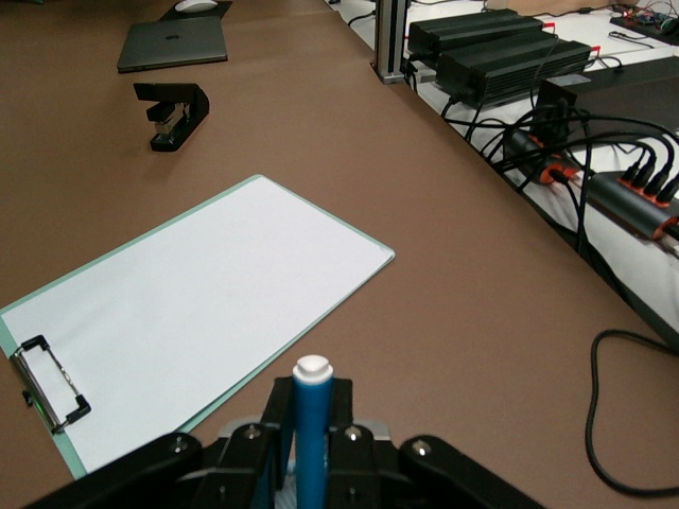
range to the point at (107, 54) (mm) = 876
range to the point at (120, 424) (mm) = 288
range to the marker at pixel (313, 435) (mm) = 158
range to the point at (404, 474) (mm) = 107
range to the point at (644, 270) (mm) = 403
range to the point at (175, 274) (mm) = 396
